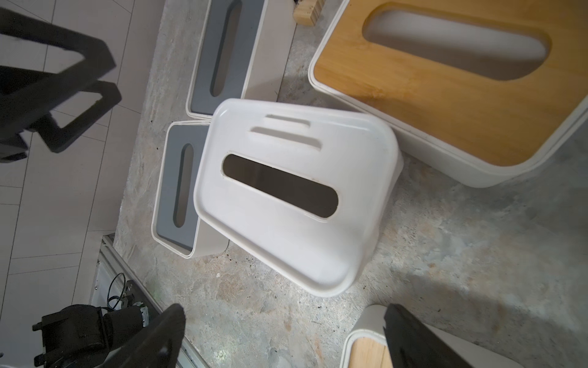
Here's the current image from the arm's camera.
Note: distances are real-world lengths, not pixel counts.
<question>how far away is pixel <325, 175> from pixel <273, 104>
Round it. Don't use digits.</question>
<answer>eight centimetres</answer>
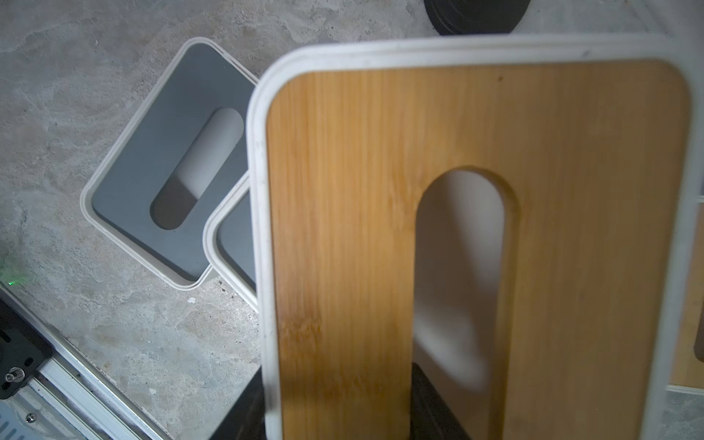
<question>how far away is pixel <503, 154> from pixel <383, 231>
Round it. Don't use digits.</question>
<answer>four centimetres</answer>
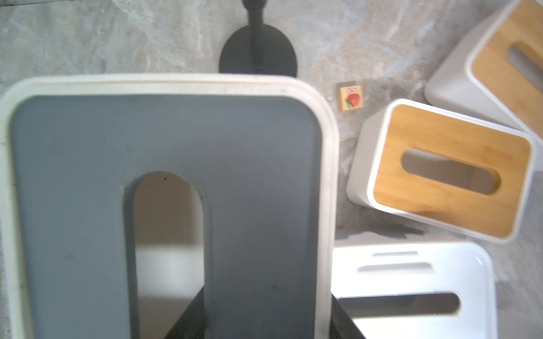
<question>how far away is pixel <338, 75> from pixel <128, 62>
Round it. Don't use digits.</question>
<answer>thirty-one centimetres</answer>
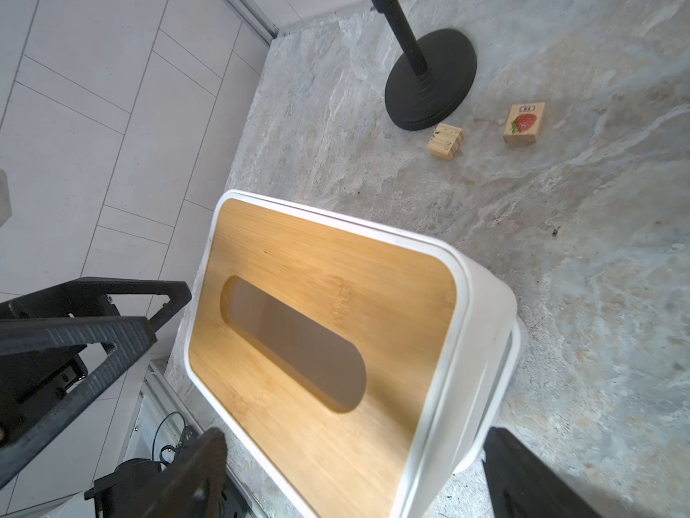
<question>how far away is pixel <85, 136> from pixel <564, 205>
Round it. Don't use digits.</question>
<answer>seventy-one centimetres</answer>
